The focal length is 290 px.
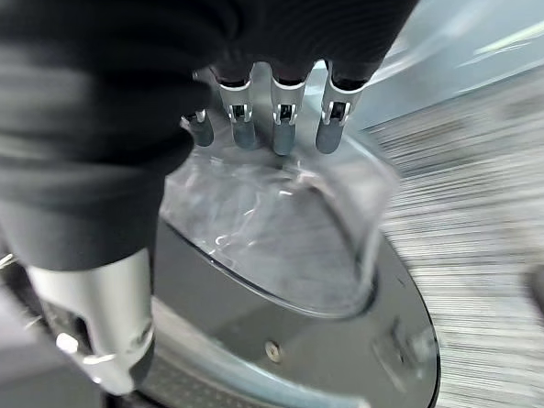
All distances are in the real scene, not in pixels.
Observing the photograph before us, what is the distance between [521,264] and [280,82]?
55.5 centimetres

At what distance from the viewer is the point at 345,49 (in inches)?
3.10

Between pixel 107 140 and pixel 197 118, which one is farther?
pixel 197 118

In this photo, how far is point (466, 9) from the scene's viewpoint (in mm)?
337

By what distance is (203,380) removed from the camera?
0.455 feet

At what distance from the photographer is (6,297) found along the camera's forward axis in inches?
6.36

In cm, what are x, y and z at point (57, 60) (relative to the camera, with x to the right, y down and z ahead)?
(-3.3, -2.2, 4.4)

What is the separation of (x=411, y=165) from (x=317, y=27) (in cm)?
59.3

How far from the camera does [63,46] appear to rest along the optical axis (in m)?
0.043

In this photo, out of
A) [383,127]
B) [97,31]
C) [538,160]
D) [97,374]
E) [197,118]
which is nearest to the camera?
[97,31]

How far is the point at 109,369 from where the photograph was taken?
0.070 meters

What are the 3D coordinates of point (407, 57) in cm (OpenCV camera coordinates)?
(18.1, -19.6, 40.6)

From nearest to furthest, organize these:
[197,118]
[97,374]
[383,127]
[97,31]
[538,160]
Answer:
[97,31] → [97,374] → [197,118] → [538,160] → [383,127]

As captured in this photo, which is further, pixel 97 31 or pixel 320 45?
pixel 320 45

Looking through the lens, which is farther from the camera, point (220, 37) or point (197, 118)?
point (197, 118)

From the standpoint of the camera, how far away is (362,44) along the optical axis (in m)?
0.078

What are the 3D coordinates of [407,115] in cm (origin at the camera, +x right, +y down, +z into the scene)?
(27.1, -17.6, 60.3)

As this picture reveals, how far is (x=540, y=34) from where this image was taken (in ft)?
1.305

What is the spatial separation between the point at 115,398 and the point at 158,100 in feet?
0.522

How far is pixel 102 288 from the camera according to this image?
0.061m

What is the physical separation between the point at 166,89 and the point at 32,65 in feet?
0.065

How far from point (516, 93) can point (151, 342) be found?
659 millimetres

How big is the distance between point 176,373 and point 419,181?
58.0 cm
